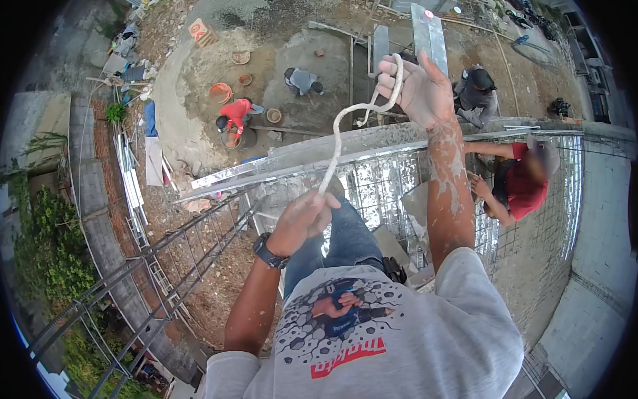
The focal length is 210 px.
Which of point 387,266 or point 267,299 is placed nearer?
point 267,299

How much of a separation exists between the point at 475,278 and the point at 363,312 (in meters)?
0.174

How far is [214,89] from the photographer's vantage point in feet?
11.499

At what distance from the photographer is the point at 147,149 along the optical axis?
3946 mm

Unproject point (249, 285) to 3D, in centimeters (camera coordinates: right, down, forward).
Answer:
(-12.4, 15.3, 34.2)

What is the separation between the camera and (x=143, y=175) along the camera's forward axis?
13.966ft

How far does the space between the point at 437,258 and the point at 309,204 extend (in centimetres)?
25.6

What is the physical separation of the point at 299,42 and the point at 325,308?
506.8 cm

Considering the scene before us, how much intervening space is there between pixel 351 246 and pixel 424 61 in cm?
52.0

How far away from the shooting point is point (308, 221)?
0.326 m

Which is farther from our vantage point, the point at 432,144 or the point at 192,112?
the point at 192,112

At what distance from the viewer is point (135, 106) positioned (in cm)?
375.6

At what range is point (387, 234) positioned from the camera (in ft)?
4.644

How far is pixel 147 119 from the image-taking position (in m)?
3.898

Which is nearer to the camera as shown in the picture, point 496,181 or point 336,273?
point 336,273

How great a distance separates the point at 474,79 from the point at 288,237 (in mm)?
1817

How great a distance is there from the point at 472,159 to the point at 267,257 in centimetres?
162.5

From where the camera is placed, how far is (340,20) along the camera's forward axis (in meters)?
3.751

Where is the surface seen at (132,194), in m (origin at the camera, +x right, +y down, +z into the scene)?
(-5.154, -0.189, 4.169)

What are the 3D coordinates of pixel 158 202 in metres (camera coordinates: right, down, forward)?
(-4.218, 0.029, 4.406)

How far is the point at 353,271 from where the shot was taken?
0.505 meters

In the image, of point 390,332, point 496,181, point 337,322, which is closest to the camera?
point 390,332

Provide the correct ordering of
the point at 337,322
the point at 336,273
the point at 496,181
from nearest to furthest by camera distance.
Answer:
the point at 337,322 < the point at 336,273 < the point at 496,181
